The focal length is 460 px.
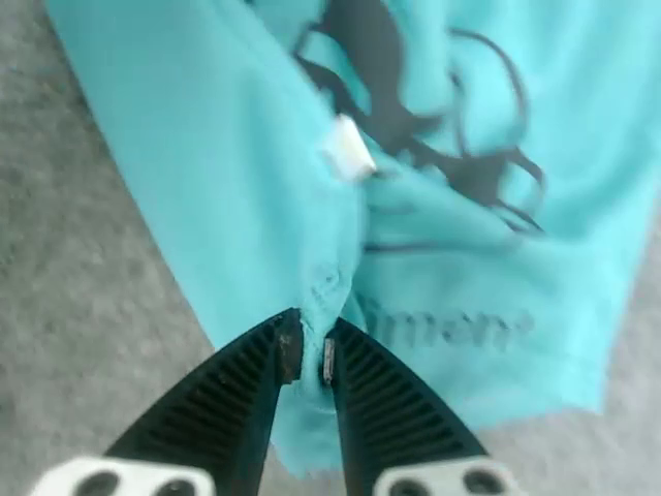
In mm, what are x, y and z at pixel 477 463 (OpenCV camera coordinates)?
(23, 35, 77)

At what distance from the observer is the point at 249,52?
123 mm

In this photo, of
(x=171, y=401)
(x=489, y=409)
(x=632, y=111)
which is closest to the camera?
(x=171, y=401)

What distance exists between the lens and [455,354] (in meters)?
0.173

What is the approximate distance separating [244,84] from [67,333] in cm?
10.6

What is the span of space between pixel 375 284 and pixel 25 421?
0.136 metres

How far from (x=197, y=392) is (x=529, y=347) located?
13.0cm

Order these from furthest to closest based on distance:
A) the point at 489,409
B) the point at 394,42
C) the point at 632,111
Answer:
the point at 489,409 > the point at 632,111 > the point at 394,42

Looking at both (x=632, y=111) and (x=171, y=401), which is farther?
(x=632, y=111)

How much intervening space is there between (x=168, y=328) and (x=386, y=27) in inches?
4.84

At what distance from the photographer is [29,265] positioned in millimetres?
151

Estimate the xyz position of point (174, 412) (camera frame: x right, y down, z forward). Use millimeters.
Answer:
(-32, 31, 89)

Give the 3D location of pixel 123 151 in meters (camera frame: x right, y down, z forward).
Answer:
(-0.064, -0.029, 0.138)

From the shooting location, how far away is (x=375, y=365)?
0.358 ft

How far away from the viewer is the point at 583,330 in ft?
0.584

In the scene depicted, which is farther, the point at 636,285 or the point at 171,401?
the point at 636,285

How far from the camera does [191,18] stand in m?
0.120

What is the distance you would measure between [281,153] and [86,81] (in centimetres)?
5.9

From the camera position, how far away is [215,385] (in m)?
0.098

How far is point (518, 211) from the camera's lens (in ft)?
0.520

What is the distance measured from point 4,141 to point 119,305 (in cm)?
6.1

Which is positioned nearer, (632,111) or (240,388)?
(240,388)

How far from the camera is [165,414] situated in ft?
0.292
